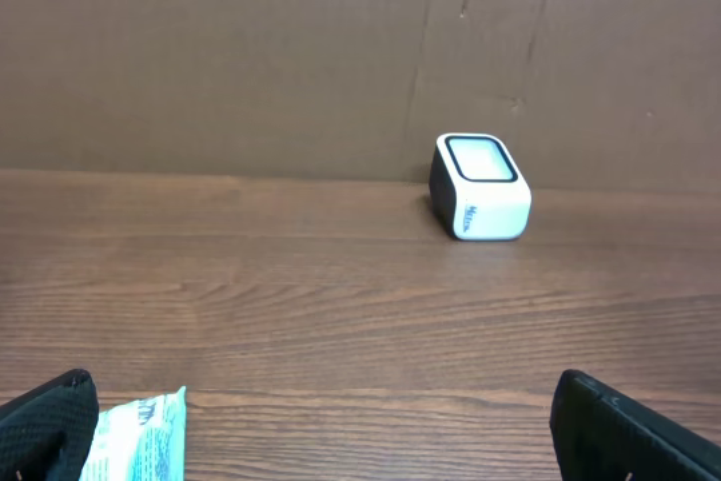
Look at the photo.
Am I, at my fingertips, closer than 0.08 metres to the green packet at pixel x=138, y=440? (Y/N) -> N.
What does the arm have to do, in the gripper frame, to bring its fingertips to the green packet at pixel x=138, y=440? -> Left by 0.095 metres, down by 0.124 metres, forward by 0.089 metres.
